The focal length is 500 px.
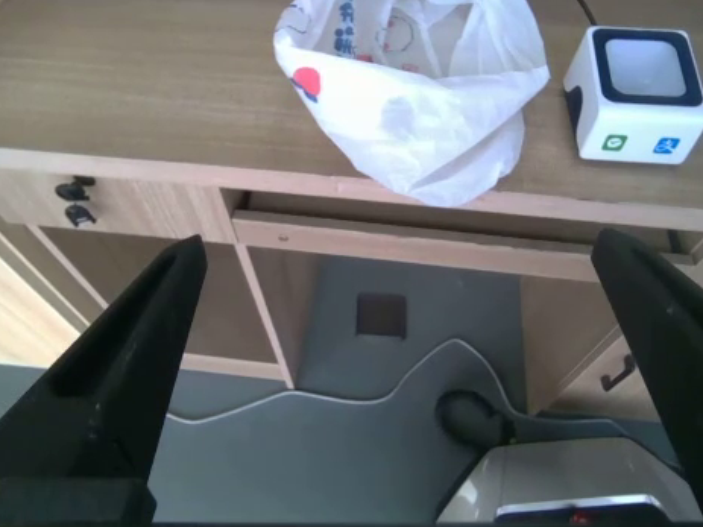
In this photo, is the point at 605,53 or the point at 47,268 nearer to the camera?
the point at 605,53

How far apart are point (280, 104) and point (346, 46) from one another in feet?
0.285

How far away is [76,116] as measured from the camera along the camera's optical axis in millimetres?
496

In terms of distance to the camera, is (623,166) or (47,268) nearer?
(623,166)

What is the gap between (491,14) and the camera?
0.552m

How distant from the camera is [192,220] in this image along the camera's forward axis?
56.0 centimetres

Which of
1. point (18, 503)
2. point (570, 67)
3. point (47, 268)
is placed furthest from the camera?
point (47, 268)

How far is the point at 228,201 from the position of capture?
1.752 ft

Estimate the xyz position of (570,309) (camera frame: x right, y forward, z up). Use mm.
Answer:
(371, 848, -79)

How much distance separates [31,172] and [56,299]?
30.9cm

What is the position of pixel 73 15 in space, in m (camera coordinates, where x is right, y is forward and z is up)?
(-0.329, 0.593, 0.293)

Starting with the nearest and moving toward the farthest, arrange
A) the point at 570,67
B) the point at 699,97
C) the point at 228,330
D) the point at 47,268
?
1. the point at 699,97
2. the point at 570,67
3. the point at 47,268
4. the point at 228,330

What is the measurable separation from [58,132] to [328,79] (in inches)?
11.12

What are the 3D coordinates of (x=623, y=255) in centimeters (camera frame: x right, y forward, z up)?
(6.3, 11.6, 0.2)

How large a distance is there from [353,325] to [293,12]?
2.616 ft

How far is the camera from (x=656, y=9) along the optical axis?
0.612 metres

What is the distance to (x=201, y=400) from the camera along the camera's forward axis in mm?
1055

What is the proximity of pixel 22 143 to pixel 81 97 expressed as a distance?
2.99 inches

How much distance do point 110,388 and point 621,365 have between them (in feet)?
2.636

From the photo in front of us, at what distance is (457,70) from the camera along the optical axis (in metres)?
0.532

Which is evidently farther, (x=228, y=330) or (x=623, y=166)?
(x=228, y=330)

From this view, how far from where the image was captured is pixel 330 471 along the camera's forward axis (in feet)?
3.183

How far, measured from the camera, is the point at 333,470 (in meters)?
0.972
